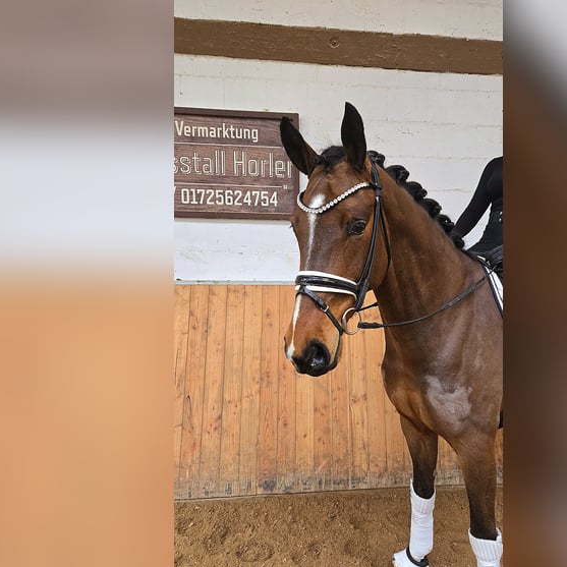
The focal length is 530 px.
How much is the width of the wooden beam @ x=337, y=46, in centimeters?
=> Something like 18.3 centimeters.
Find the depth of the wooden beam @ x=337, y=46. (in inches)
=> It's roughly 113.4 inches from the lens.
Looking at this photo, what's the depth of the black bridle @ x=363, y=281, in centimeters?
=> Roughly 145.1 centimeters.
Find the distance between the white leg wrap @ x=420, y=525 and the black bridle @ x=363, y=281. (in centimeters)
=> Around 102.9 centimeters, point to point.
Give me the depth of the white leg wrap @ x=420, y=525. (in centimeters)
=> About 193.4 centimeters.
